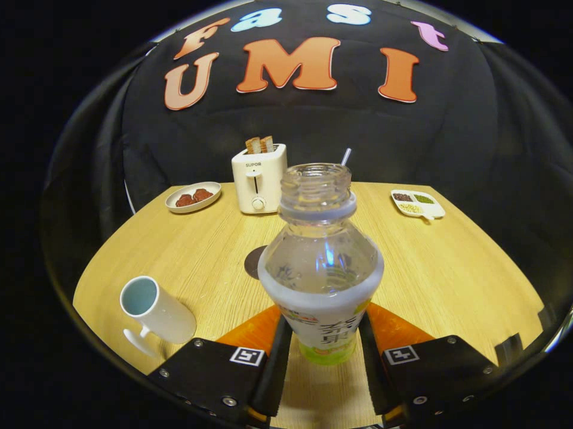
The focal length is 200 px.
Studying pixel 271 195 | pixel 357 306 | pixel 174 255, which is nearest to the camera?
pixel 357 306

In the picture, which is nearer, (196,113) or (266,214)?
(266,214)

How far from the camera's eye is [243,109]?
1.982 feet

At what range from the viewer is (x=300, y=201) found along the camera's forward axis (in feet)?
0.244

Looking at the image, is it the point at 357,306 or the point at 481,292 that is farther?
the point at 481,292

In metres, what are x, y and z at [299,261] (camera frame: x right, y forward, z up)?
(0.005, 0.079, -0.023)

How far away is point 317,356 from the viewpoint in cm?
12.4

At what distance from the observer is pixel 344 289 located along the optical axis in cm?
7.3

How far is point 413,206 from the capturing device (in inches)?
17.98

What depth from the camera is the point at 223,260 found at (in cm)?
33.5

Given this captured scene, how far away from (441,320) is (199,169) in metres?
0.941

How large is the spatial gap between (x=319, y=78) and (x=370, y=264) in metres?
0.686

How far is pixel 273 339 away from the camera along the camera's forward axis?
0.088 meters

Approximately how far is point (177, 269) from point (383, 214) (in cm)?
50.0

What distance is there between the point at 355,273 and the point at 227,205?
52.7 cm

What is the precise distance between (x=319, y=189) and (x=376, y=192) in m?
0.604

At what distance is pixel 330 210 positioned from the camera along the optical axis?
0.072 meters

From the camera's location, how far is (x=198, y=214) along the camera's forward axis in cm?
51.2

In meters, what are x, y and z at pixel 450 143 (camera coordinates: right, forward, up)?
(0.609, 0.507, 0.333)

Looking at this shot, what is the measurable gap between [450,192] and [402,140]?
1.143ft

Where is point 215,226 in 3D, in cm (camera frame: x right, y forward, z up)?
(-17.2, 45.2, -3.0)

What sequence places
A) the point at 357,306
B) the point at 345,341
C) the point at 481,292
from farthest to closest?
the point at 481,292 > the point at 345,341 > the point at 357,306

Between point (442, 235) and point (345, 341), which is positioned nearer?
point (345, 341)
